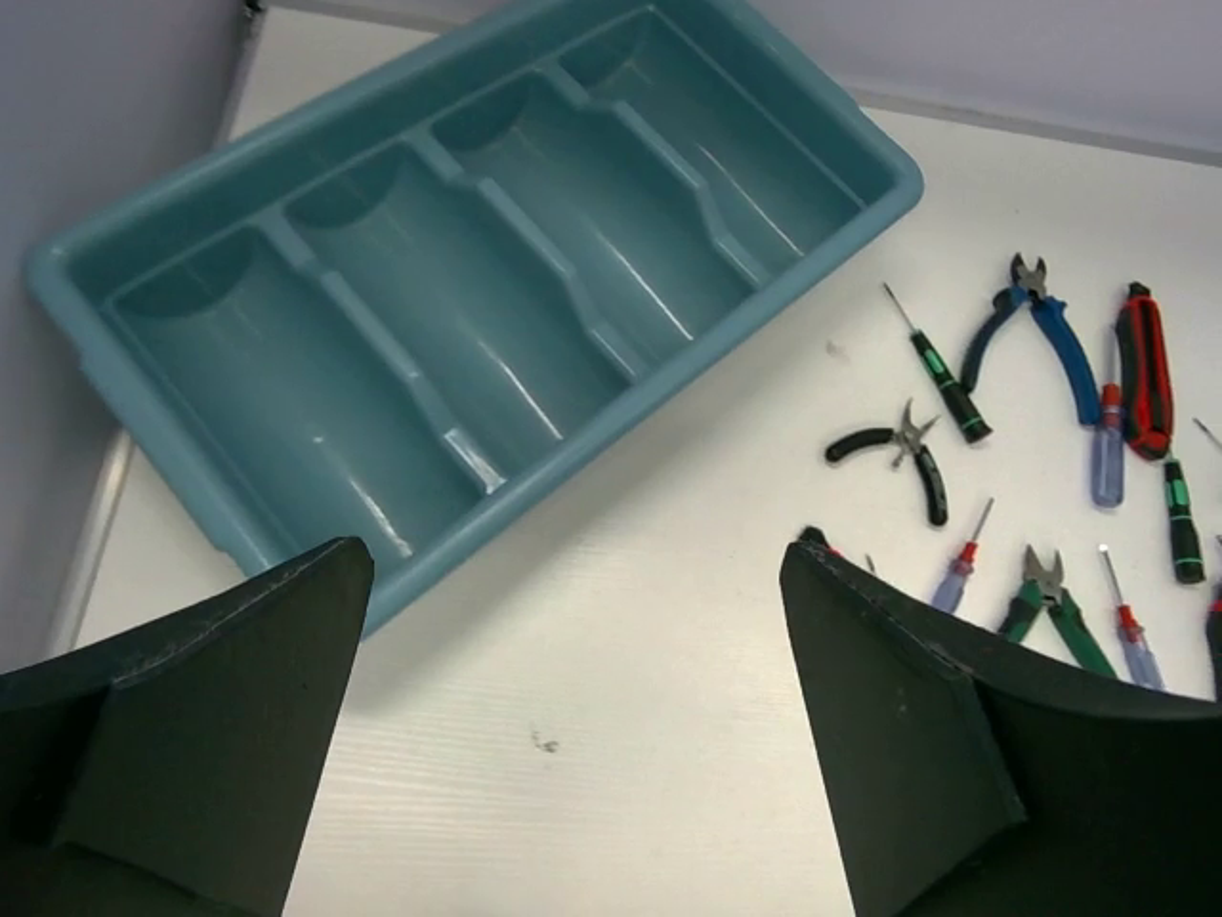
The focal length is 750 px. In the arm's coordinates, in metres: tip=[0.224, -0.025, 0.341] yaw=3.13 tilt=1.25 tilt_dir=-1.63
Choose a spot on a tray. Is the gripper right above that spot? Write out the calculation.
Tray: at (478, 272)
Going straight down, the gripper lands at: (516, 688)
Offset right in the image ~ -0.041 m
Offset up in the image ~ 0.280 m
Image right, in the arm's axes = (cos(yaw), sin(yaw)) = (cos(3.13), sin(3.13)) = (-1.000, 0.012)
Image up, in the arm's axes = (-sin(yaw), cos(yaw)) = (-0.012, -1.000)
Move = offset right * image right + offset up * image up = -0.041 * (-1.000, 0.012) + 0.280 * (-0.012, -1.000) = (0.038, -0.280) m
Goal = tip + move = (0.224, -0.025) + (0.038, -0.280) = (0.262, -0.305) m
Distance to move = sqrt(0.038**2 + (-0.280)**2) = 0.283 m
Lined up (within 0.02 m)? 0.283 >= 0.02, so no
